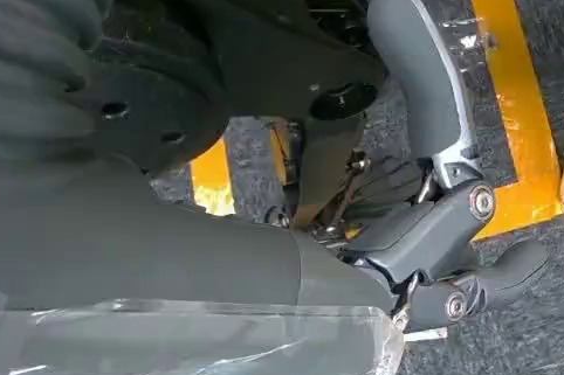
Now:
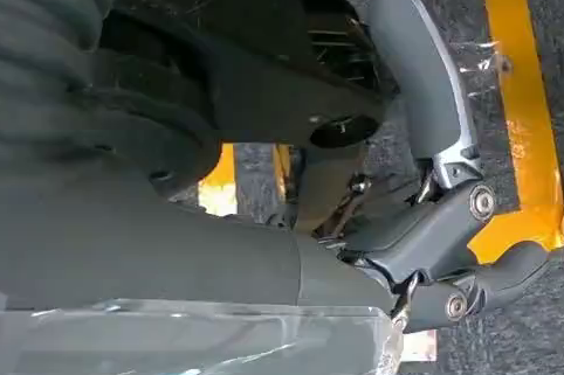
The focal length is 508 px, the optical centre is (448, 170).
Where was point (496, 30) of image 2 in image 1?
[479, 7]
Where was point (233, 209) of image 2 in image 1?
[231, 208]
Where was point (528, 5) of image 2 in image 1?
out of view
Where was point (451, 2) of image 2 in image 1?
out of view
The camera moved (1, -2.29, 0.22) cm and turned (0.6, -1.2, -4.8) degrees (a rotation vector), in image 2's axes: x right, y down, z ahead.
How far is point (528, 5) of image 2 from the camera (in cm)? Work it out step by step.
Same point in image 1: out of view, so can't triangulate
Depth ~ 78.2 cm
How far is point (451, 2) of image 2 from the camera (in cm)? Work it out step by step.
Same point in image 1: out of view, so can't triangulate
Depth ~ 80.0 cm
